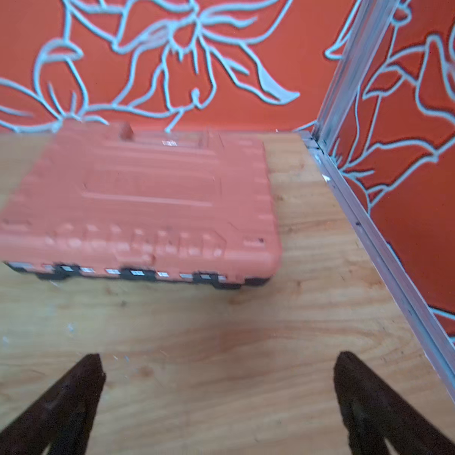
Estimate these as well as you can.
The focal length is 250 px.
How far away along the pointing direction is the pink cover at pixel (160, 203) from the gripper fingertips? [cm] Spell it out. Seventeen centimetres
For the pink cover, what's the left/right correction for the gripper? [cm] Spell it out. Six centimetres to the left
